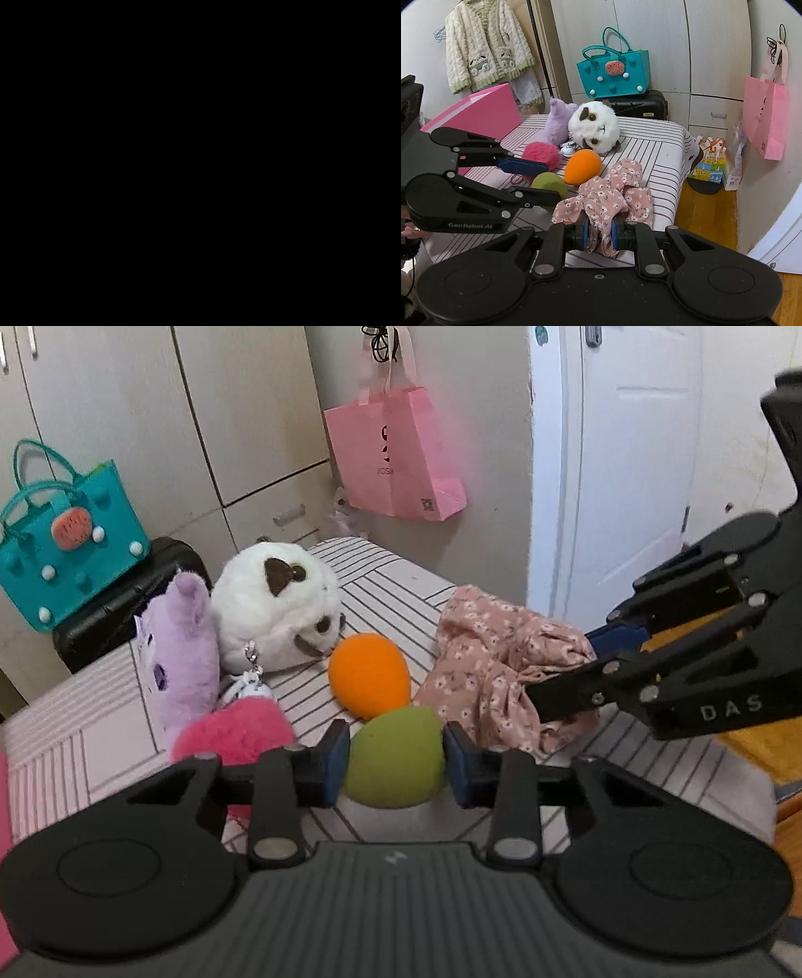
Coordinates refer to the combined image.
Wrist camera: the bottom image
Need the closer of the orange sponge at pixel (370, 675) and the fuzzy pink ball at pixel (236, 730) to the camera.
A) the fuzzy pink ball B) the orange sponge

A

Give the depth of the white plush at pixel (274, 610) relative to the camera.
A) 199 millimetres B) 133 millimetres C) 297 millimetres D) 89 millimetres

A

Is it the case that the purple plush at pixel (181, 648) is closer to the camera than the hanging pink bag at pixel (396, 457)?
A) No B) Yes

B

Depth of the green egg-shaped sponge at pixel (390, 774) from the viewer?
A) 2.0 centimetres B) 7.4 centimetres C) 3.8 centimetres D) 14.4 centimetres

D

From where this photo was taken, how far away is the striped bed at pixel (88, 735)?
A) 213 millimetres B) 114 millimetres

A

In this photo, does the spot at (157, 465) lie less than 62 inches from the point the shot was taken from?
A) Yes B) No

A

